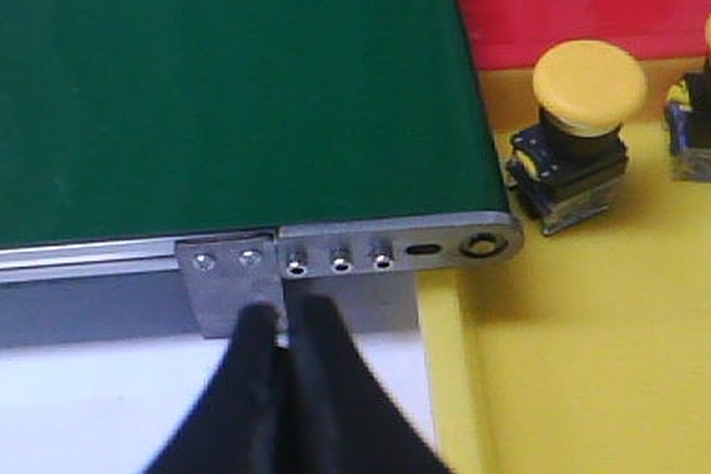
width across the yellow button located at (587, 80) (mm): 35
